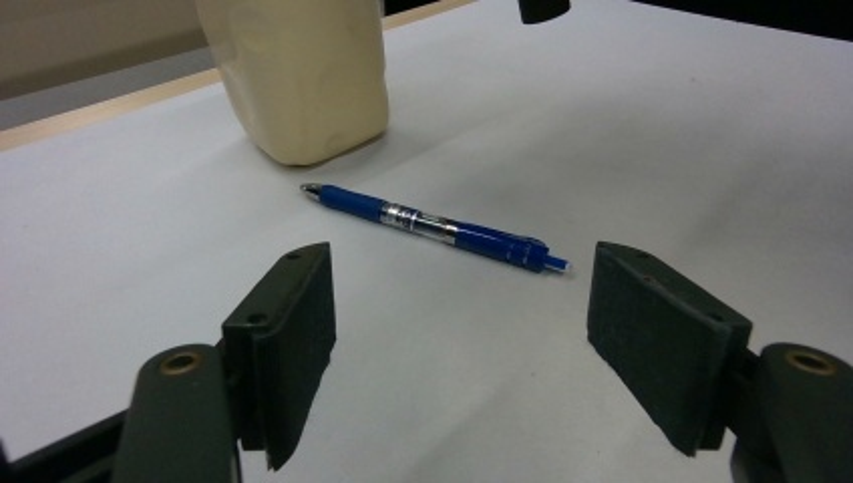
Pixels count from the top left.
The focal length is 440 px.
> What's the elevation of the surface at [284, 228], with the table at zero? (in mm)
0
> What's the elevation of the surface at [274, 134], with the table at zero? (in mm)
28
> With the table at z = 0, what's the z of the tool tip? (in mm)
68
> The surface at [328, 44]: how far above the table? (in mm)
72
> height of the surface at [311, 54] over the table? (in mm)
70
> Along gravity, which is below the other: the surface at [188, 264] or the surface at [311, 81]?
surface at [188, 264]
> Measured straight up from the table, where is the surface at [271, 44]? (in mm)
79
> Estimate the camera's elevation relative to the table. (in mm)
152
